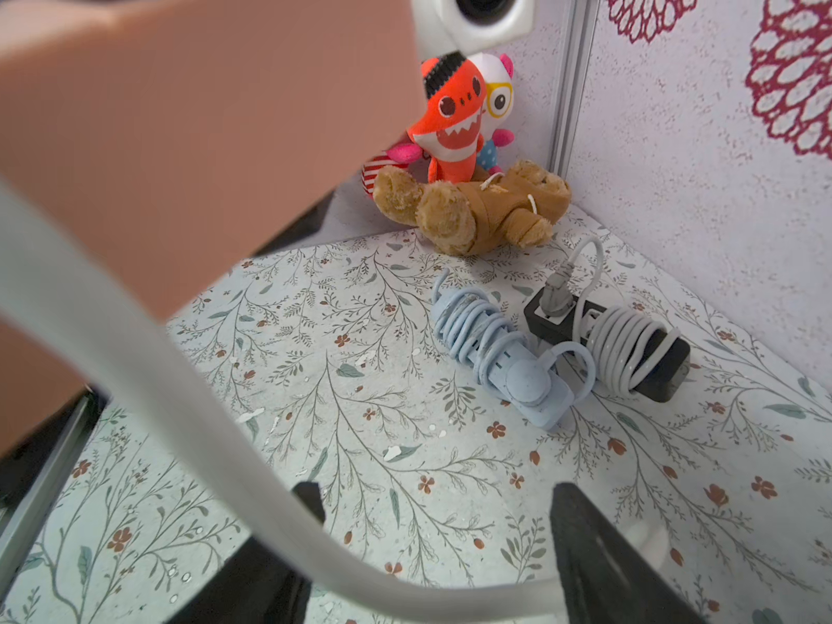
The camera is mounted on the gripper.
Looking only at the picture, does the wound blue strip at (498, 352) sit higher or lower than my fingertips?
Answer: The wound blue strip at (498, 352) is higher in the picture.
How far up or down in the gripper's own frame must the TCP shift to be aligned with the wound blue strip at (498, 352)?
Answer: The up/down offset of the wound blue strip at (498, 352) from the tool axis, in the end effector's frame, is 102 mm down.
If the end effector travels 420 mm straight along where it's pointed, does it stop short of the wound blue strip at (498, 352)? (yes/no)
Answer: no
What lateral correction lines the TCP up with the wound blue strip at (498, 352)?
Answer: Roughly 58 mm right for the wound blue strip at (498, 352).
